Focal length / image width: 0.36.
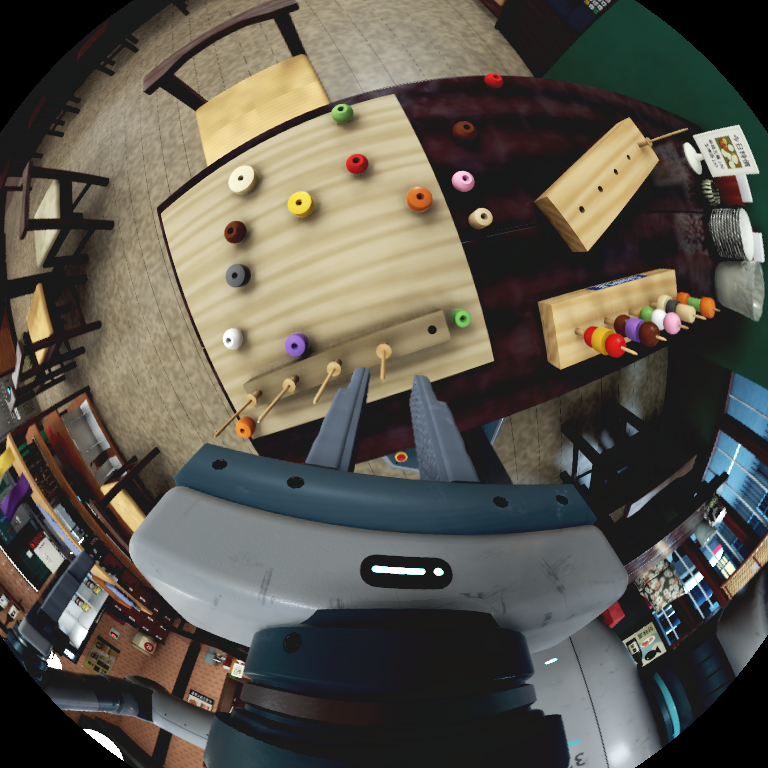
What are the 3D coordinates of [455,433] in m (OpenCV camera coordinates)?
(0.034, 0.024, 0.128)

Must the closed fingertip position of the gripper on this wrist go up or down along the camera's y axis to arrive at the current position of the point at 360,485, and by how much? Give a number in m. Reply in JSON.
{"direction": "down", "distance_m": 0.026}

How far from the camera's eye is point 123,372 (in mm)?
1203

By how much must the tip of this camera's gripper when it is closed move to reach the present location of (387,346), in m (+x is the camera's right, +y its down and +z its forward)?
(-0.001, -0.046, 0.115)

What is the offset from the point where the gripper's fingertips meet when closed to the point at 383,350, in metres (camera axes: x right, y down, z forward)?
(-0.005, -0.041, 0.114)

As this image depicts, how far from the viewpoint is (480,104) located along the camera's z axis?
24.7cm

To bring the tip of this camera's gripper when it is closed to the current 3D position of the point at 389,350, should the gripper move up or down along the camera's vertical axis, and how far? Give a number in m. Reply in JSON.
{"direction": "up", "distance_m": 0.041}

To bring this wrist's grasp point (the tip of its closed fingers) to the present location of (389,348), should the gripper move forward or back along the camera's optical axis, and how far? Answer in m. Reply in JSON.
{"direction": "forward", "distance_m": 0.116}

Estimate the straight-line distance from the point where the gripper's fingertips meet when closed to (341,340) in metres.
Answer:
0.193

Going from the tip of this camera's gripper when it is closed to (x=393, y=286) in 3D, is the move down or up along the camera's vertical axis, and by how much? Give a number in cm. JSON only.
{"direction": "up", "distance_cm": 13.1}

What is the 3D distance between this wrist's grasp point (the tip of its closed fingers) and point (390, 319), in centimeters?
18.3

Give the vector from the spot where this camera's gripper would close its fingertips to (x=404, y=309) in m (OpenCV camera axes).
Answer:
(0.023, -0.102, 0.155)

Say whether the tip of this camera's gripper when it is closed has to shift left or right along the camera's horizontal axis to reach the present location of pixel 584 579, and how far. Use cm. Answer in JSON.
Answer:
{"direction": "right", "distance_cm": 4.3}

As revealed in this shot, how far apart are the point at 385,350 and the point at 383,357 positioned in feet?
0.111

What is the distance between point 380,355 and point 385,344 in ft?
0.048

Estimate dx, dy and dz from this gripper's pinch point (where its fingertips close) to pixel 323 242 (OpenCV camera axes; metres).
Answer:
(-0.086, -0.191, 0.123)

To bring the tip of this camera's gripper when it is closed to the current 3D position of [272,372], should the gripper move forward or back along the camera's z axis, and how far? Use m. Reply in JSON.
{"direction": "forward", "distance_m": 0.157}

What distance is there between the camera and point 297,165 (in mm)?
287

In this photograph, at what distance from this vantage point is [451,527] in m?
0.061
